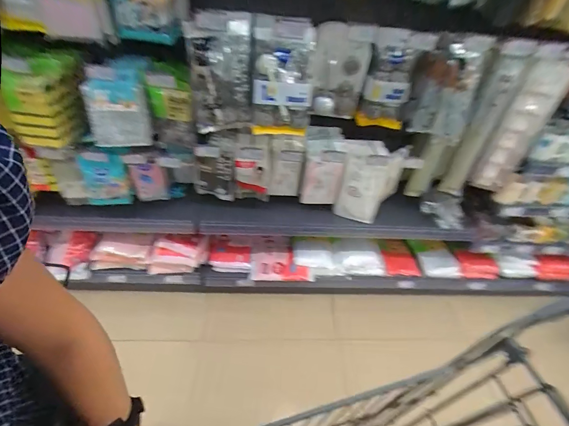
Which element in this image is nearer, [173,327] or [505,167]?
[505,167]

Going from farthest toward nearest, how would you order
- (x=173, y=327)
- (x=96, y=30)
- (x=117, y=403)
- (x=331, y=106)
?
1. (x=173, y=327)
2. (x=331, y=106)
3. (x=96, y=30)
4. (x=117, y=403)

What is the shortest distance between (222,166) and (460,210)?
960mm

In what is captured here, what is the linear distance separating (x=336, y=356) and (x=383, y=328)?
264 mm

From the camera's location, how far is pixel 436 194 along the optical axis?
128.3cm

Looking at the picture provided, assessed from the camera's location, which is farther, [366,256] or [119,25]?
[366,256]

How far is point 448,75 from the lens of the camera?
0.912 m

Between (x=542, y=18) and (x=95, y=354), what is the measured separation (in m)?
1.200

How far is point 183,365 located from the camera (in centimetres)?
126.4

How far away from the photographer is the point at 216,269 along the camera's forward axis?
1378mm

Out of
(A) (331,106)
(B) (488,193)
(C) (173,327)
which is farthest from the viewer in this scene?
(C) (173,327)

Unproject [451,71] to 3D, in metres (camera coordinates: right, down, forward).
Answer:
(0.496, -0.420, 0.907)

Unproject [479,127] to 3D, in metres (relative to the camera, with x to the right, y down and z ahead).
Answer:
(0.699, -0.308, 1.096)

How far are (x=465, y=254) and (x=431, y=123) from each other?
2.335ft

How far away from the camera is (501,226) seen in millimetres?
1293

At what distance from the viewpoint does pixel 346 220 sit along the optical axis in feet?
4.173

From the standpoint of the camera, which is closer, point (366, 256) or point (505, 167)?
point (505, 167)

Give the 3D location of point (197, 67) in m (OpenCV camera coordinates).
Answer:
(-0.238, -0.397, 0.832)

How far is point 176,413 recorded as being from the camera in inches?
45.37

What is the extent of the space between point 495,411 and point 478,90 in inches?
36.19

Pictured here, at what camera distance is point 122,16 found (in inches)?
31.06

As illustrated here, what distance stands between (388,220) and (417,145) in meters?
0.322

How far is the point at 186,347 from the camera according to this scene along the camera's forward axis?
1.308 metres
